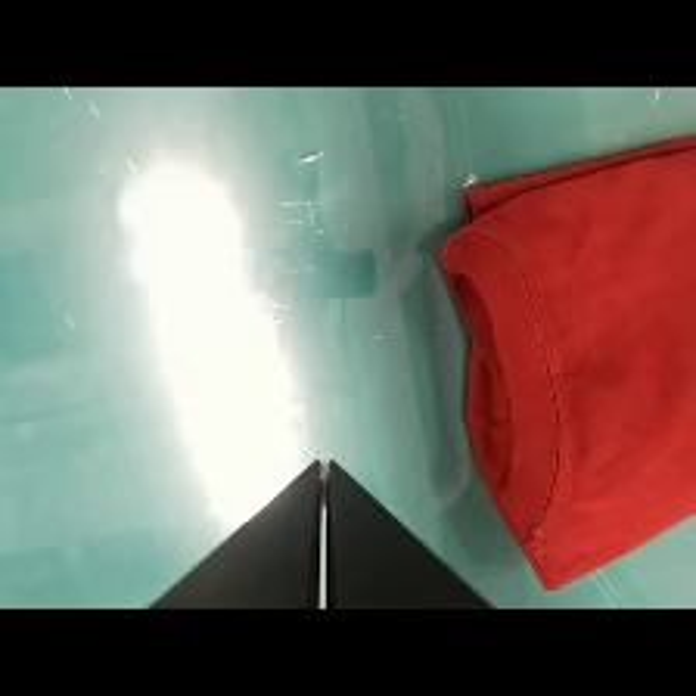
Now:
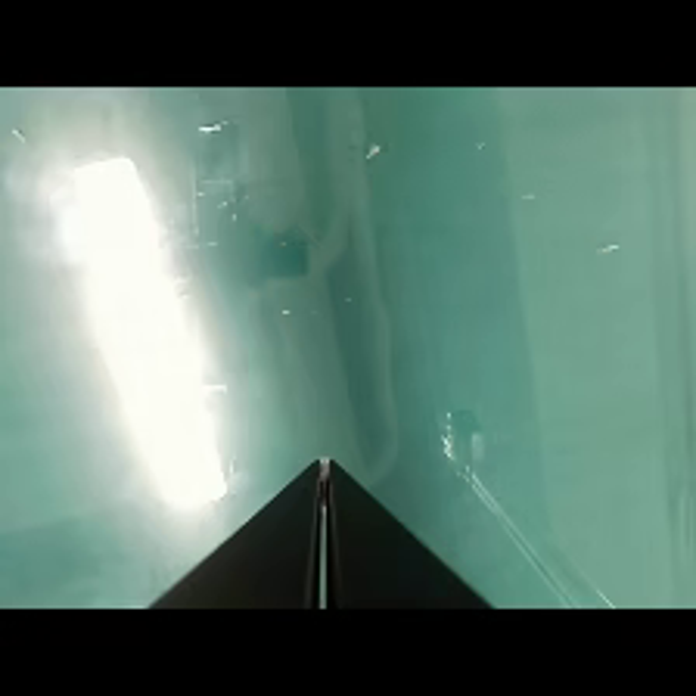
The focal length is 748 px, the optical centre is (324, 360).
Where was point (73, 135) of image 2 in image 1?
[181, 163]
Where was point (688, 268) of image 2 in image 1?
out of view
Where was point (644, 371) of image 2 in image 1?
out of view
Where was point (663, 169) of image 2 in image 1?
out of view
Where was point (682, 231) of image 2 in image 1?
out of view
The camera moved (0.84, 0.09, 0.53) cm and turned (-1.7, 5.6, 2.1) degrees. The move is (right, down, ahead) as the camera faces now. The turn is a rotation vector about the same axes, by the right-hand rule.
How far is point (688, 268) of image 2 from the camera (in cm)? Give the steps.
Same point in image 1: out of view, so can't triangulate
Depth ≈ 38.6 cm
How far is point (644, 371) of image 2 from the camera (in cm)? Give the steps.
Same point in image 1: out of view, so can't triangulate
Depth ≈ 40.1 cm
